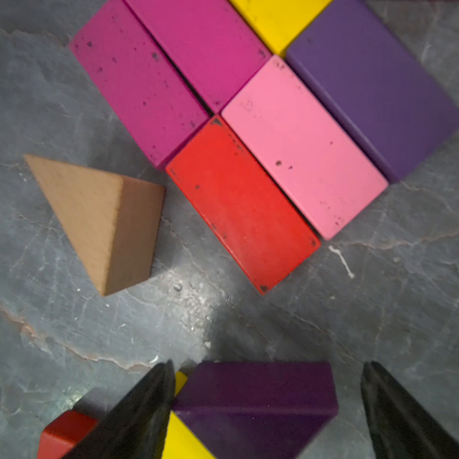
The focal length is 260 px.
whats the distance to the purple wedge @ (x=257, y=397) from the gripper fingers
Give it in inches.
Around 0.3 inches to the purple wedge @ (x=257, y=397).
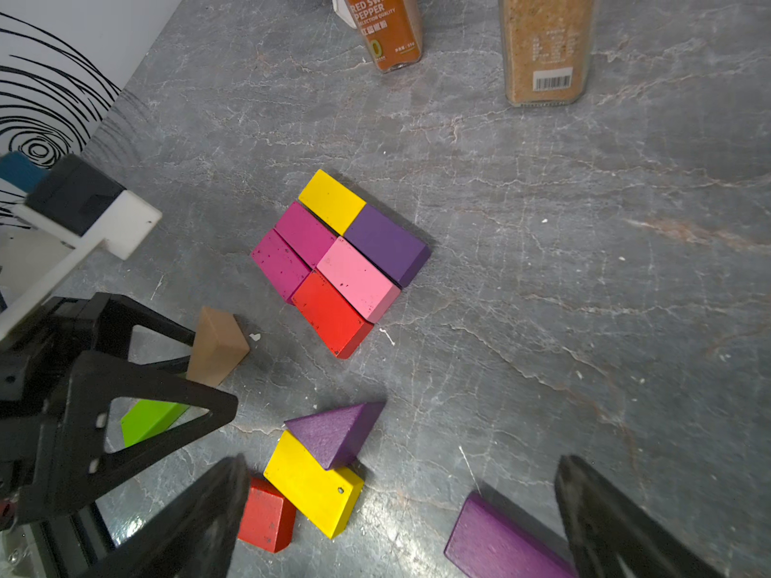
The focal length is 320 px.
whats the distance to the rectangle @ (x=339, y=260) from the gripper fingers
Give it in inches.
Around 6.4 inches to the rectangle @ (x=339, y=260).
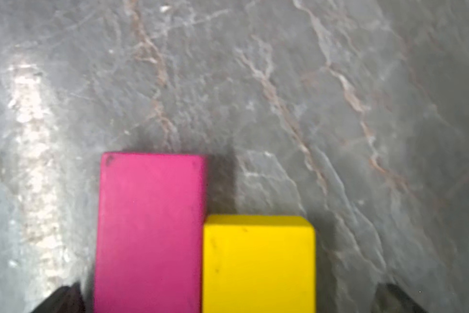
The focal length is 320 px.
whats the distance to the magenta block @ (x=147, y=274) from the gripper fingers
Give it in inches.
Around 1.0 inches to the magenta block @ (x=147, y=274).
